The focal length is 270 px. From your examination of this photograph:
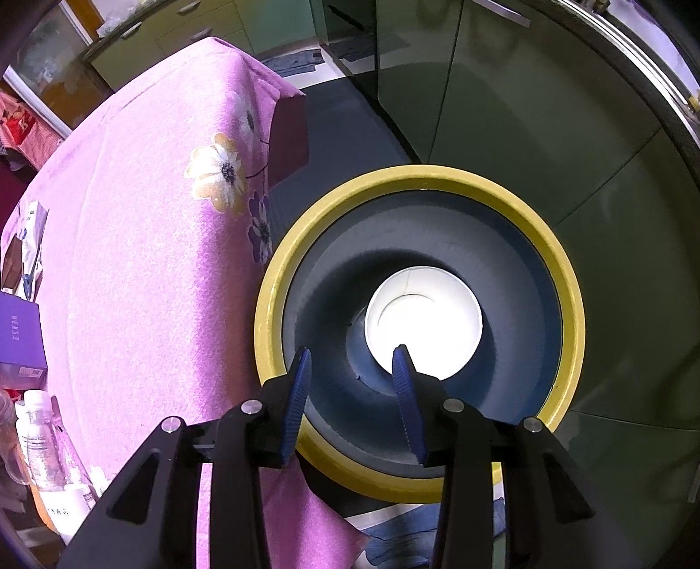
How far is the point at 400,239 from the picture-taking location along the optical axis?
22.1 centimetres

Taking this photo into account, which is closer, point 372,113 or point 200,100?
point 200,100

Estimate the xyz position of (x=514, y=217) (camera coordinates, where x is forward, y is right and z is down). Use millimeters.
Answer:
(183, 130, -54)

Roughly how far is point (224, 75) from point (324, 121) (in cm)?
103.4

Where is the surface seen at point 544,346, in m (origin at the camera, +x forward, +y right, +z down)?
(0.179, 0.160, 0.050)

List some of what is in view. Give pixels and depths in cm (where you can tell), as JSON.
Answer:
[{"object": "yellow-rimmed bin", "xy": [420, 172], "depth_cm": 18.4}, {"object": "paper bucket", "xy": [424, 316]}]

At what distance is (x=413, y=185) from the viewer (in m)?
0.190

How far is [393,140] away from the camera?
3.269 feet

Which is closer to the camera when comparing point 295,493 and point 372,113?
point 295,493

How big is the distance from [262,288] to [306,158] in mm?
406

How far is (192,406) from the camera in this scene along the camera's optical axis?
114 millimetres

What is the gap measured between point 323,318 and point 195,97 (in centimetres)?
22.6

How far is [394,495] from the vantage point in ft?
0.432

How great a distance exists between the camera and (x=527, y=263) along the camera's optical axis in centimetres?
19.4

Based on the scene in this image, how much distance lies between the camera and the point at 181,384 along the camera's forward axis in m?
0.117

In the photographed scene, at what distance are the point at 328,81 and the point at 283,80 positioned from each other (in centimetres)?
116.9

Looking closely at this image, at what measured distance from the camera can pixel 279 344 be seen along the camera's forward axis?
0.172 meters

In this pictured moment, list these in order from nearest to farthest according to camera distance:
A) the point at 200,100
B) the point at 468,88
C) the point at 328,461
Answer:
1. the point at 328,461
2. the point at 200,100
3. the point at 468,88
